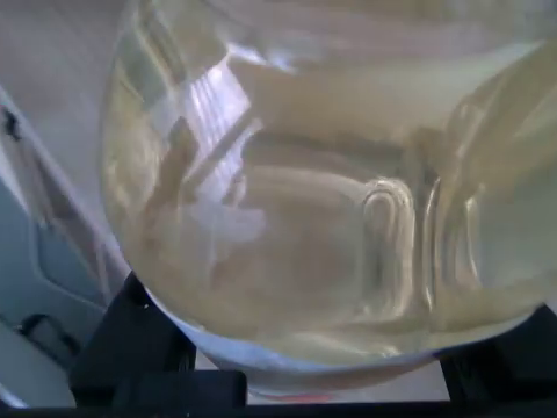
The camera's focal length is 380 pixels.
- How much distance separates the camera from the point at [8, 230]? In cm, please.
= 105
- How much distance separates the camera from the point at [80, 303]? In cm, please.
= 102
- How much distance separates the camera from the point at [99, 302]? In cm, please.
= 103
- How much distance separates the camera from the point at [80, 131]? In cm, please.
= 50
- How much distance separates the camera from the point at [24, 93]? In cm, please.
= 50
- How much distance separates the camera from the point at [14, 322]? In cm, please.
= 95
